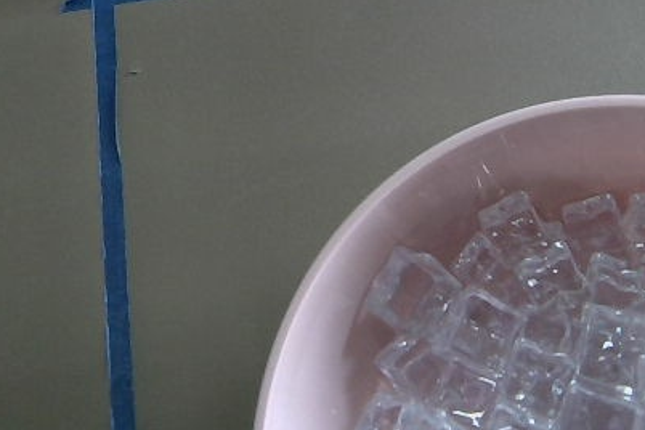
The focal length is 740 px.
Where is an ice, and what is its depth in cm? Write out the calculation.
Position in the image: (411, 291)
Edge pixels: (390, 325), (434, 257)
Apparent size = √((434 - 390)² + (325 - 257)²) = 81 px
Actual size ≈ 2.8 cm
Depth = focal length × actual size / apparent size = 740 × 2.8 / 81 = 25.6 cm
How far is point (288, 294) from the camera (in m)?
0.30
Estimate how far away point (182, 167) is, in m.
0.32
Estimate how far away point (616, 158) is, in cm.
23.9
